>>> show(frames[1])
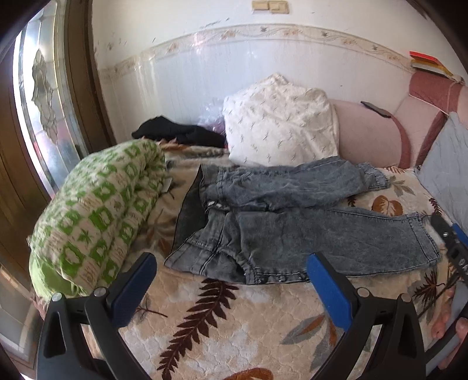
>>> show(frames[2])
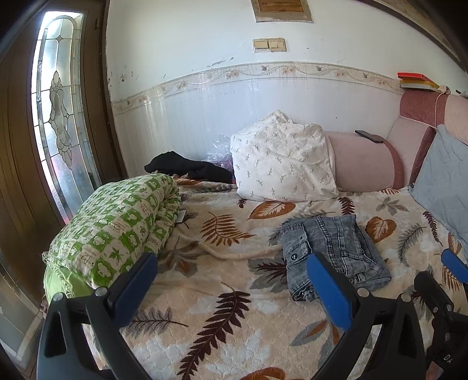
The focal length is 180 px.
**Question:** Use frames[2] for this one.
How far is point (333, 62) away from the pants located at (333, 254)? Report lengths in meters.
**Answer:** About 0.952 m

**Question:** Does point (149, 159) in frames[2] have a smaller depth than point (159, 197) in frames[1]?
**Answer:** Nope

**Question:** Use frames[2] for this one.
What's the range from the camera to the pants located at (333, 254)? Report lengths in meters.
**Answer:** About 0.295 m

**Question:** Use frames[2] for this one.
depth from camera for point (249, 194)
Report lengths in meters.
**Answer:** About 0.623 m

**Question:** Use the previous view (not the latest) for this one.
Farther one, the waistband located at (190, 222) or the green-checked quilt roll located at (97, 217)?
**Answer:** The waistband

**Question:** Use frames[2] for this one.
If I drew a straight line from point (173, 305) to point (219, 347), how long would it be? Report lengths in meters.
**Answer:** About 0.120 m

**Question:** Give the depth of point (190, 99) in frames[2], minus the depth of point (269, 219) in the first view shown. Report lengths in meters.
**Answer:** 0.522 m

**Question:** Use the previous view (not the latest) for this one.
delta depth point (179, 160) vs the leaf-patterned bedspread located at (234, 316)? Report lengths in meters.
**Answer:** About 0.358 m

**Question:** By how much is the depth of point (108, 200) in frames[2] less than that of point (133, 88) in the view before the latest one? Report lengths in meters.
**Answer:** 0.409 m

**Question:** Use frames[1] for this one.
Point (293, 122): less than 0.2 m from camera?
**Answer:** Nope

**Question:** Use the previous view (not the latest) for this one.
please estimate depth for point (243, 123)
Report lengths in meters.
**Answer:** About 0.533 m

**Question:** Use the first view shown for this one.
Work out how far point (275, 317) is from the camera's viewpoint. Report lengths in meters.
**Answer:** About 0.217 m

